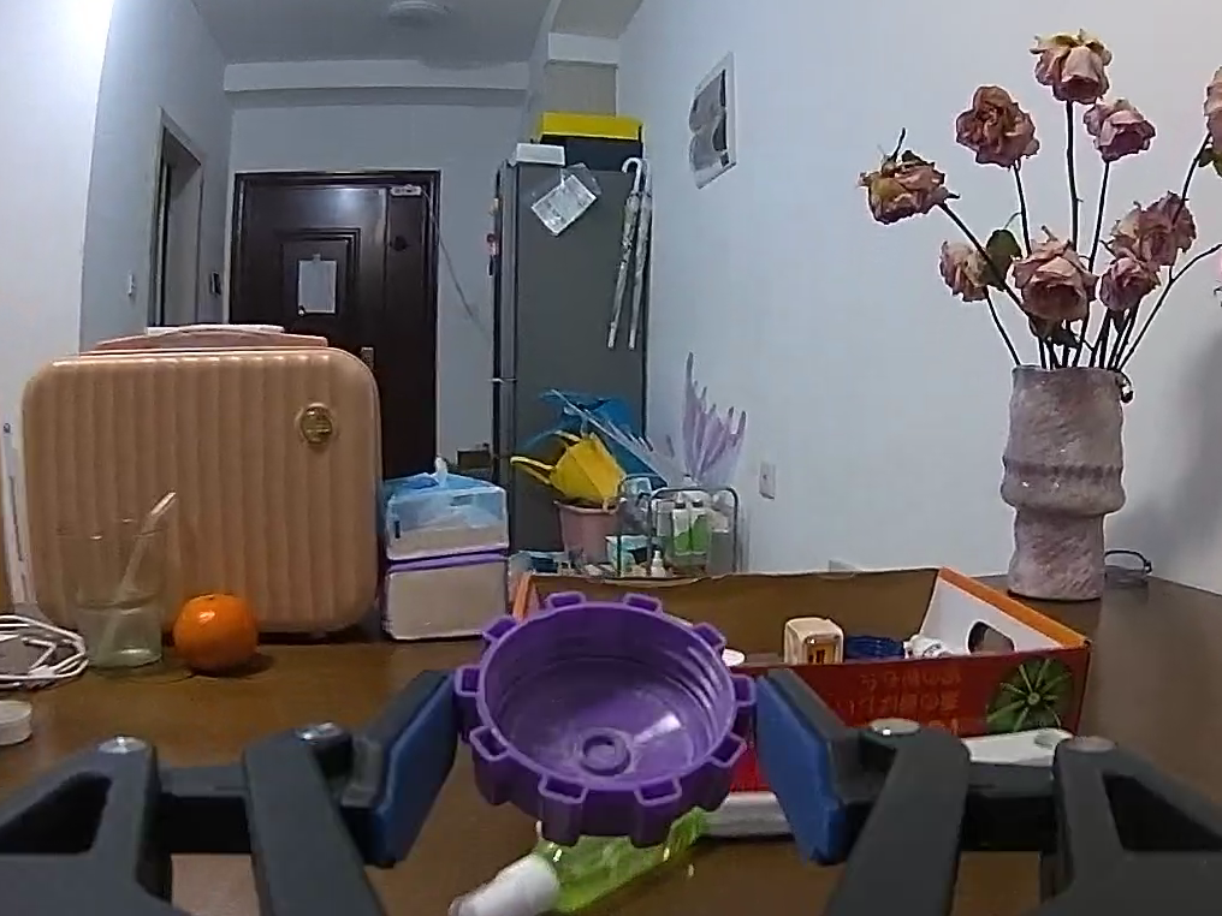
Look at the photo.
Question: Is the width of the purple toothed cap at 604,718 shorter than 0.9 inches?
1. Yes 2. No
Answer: 2

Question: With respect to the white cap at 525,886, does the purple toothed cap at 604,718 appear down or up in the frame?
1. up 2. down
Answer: 1

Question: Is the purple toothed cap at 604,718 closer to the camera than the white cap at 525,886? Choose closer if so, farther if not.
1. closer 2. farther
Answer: 1

